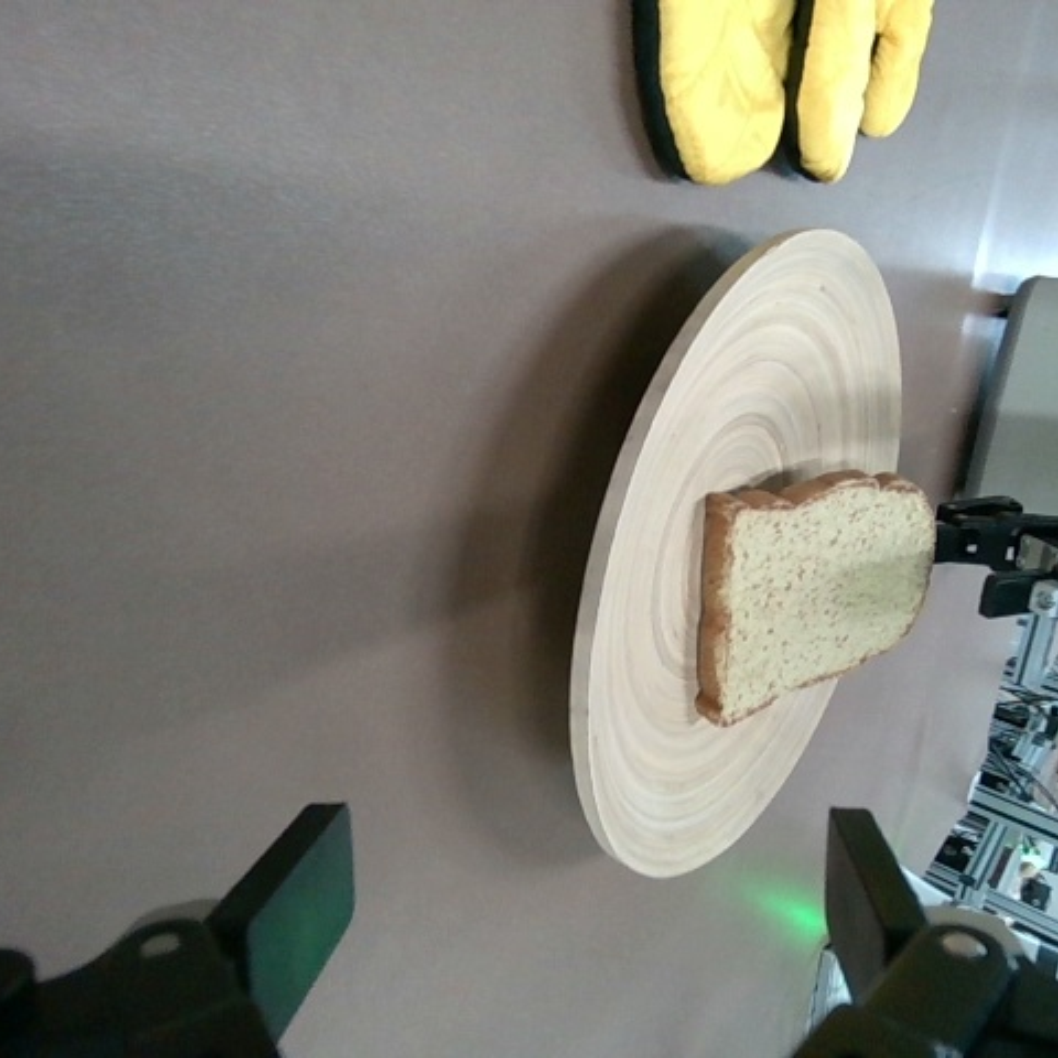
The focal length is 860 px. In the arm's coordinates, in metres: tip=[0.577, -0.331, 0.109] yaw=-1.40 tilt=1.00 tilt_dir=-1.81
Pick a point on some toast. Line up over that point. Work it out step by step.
Toast: at (810, 585)
Spot straight below the gripper: (235, 671)
Gap right in the picture ≈ 0.278 m
Gap up in the picture ≈ -0.085 m, after correcting for the viewing angle (in raw pixels, the point is above the landing spot)
Picture right, in the arm's axes = (cos(yaw), sin(yaw)) = (cos(-1.40), sin(-1.40)) = (0.170, -0.985)
Picture up, in the arm's axes = (-sin(yaw), cos(yaw)) = (0.985, 0.170)
Move = gap right × picture right + gap up × picture up = 0.278 × (0.170, -0.985) + (-0.085) × (0.985, 0.170) = (-0.036, -0.288) m
Target = tip + move = (0.577, -0.331) + (-0.036, -0.288) = (0.541, -0.619) m
Distance to move = √((-0.036)² + (-0.288)²) = 0.290 m
Already lined up (within 0.02 m)? 0.290 ≥ 0.02, so no
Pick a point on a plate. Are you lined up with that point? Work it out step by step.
Plate: at (746, 400)
Spot straight below the gripper: (235, 671)
Gap right in the picture ≈ 0.244 m
Gap up in the picture ≈ 0.019 m
Picture right, in the arm's axes = (cos(yaw), sin(yaw)) = (cos(-1.40), sin(-1.40)) = (0.170, -0.985)
Picture up, in the arm's axes = (-sin(yaw), cos(yaw)) = (0.985, 0.170)
Move = gap right × picture right + gap up × picture up = 0.244 × (0.170, -0.985) + 0.019 × (0.985, 0.170) = (0.060, -0.237) m
Target = tip + move = (0.577, -0.331) + (0.060, -0.237) = (0.637, -0.568) m
Distance to move = √(0.060² + (-0.237)²) = 0.244 m
Lined up (within 0.02 m)? 0.244 ≥ 0.02, so no
